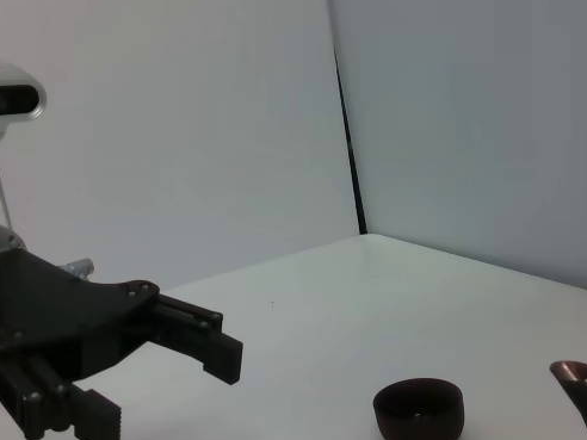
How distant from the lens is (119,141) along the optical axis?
2.577ft

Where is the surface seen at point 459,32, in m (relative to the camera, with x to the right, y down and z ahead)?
(0.160, -0.180, 0.688)

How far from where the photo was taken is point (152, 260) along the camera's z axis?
0.82m

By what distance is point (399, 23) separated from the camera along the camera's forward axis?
768 millimetres

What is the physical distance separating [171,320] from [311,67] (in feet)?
1.93

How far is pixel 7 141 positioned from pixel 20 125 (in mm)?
20

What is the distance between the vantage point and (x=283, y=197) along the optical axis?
883mm

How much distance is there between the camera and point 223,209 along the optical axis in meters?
0.85

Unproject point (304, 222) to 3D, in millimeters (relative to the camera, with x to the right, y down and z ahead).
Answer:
(14, 3, 901)

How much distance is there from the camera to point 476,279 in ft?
2.27

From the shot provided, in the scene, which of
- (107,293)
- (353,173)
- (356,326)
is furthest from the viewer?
(353,173)

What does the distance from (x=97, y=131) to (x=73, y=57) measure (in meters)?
0.08

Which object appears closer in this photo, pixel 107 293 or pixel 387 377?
pixel 107 293

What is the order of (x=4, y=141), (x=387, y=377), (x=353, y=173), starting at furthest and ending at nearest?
1. (x=353, y=173)
2. (x=4, y=141)
3. (x=387, y=377)

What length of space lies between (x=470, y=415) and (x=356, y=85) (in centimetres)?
51.3

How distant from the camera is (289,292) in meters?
0.75

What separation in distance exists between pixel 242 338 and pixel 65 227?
0.841 ft

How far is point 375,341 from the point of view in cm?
58.6

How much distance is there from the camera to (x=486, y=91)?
677mm

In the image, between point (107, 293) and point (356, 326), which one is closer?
point (107, 293)

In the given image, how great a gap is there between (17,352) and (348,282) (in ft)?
1.57

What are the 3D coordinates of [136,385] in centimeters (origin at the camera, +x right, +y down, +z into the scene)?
(-12.3, 13.0, 57.8)

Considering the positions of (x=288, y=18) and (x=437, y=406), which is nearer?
(x=437, y=406)
